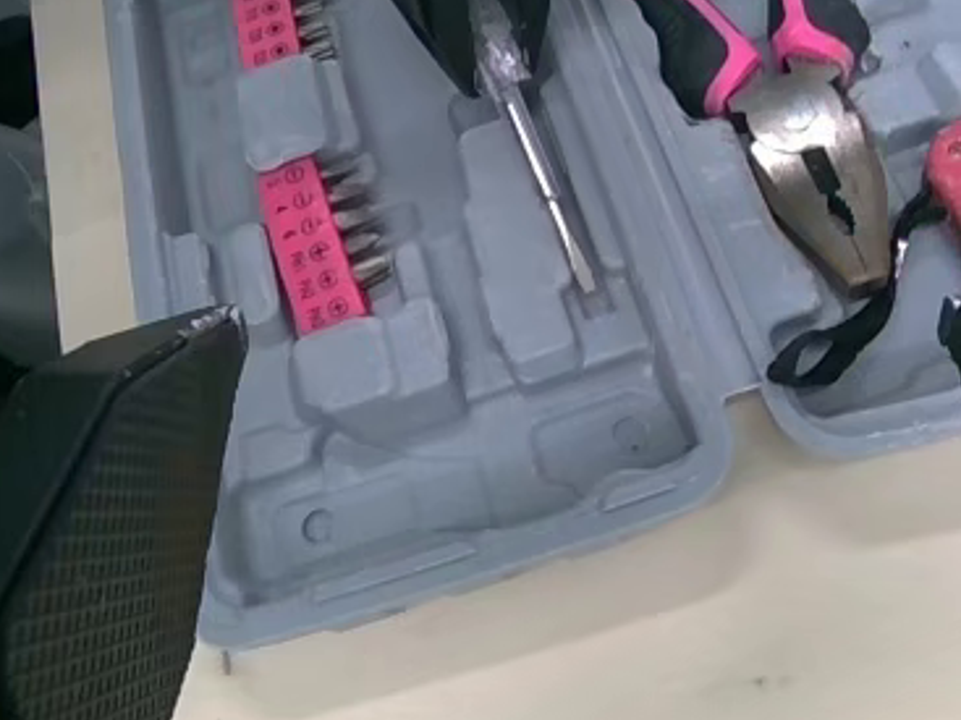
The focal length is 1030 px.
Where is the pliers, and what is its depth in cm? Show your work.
Pixel: (818, 168)
Edge pixels: (666, 82), (856, 9)
Apparent span = √((856 - 666)² + (82 - 9)²) = 204 px
Physical span ≈ 4.8 cm
Distance from the camera = focal length × physical span / apparent span = 1030 × 4.8 / 204 = 24.2 cm
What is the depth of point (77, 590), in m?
0.06
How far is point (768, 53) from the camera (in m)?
0.25
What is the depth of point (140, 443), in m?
0.07
